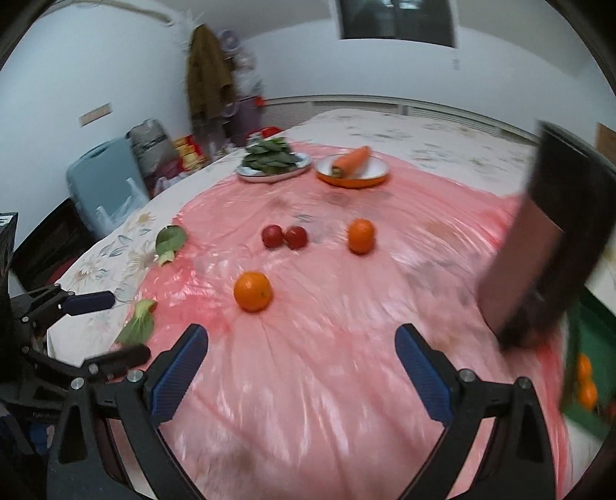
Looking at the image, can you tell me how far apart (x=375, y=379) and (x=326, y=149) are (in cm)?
60.2

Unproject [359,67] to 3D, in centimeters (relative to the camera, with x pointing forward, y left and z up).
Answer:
(138.9, -45.9, 151.9)

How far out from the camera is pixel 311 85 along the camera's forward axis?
1660 mm

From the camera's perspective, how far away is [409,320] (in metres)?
0.224

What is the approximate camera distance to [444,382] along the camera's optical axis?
6.2cm

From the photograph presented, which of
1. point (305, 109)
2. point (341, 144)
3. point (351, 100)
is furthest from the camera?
point (305, 109)

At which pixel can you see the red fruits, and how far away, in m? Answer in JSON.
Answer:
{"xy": [297, 238], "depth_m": 0.328}

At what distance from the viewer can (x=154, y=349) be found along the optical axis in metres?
0.213

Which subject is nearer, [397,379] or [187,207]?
[397,379]

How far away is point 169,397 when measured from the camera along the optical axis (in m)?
0.065

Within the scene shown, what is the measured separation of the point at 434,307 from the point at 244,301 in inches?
8.36

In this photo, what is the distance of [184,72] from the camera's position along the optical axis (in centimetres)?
131.3

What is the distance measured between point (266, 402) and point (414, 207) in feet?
1.237

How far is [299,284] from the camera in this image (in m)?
0.282

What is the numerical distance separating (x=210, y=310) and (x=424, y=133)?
3.414 feet

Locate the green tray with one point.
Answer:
(578,407)

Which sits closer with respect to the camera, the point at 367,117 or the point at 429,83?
the point at 367,117

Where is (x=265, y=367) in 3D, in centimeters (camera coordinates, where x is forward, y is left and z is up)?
(19.7, 3.2, -10.0)

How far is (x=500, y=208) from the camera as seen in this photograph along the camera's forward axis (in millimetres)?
301
